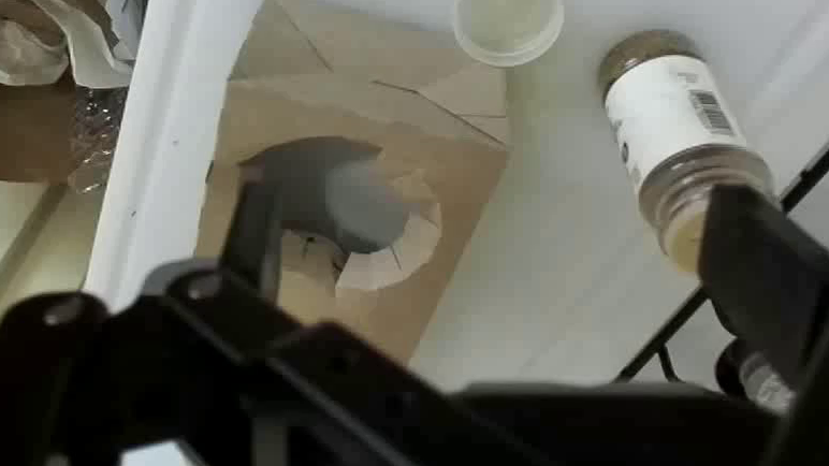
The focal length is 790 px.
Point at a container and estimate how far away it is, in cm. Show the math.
Pixel: (680, 137)
Opposite edges: (629, 173), (730, 113)
Span in the image = √((730 − 629)² + (173 − 113)²) = 117 px
Actual span ≈ 4.7 cm
Distance from the camera = focal length × actual span ÷ span in the image = 790 × 4.7 ÷ 117 = 31.7 cm
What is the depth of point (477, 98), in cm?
32.8
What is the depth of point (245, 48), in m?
0.316
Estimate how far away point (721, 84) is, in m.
0.384
